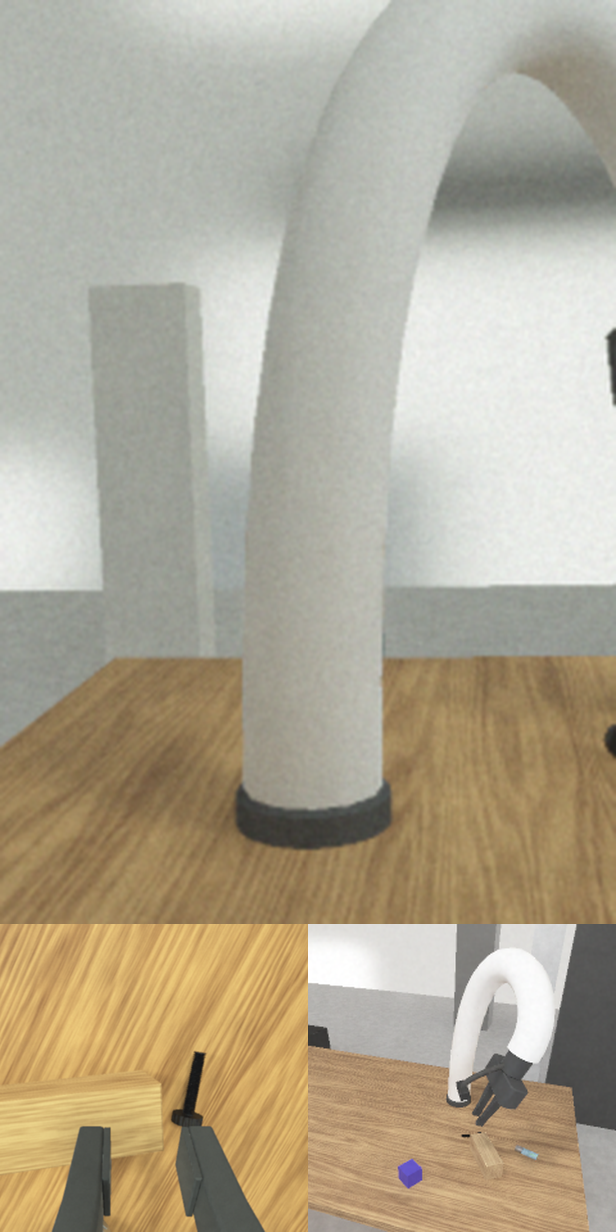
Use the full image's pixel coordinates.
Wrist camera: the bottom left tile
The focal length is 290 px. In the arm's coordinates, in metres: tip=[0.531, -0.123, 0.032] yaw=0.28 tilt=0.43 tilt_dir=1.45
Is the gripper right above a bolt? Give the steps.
Bolt: pixel (191, 1096)
Going straight down, the gripper lands at: (111, 1094)
Error right in the image: about 0.068 m
Error up in the image: about -0.014 m
Image right, in the arm's axes = (cos(yaw), sin(yaw)) = (cos(0.28), sin(0.28)) = (0.961, 0.276)
Image up, in the arm's axes = (-sin(yaw), cos(yaw)) = (-0.276, 0.961)
Move = error right * image right + error up * image up = 0.068 * (0.961, 0.276) + (-0.014) * (-0.276, 0.961) = (0.069, 0.005) m
New position = tip + move = (0.531, -0.123) + (0.069, 0.005) = (0.600, -0.118) m
Length of the move = sqrt(0.069^2 + 0.005^2) = 0.069 m
Lined up (within 0.02 m)? 0.069 >= 0.02, so no
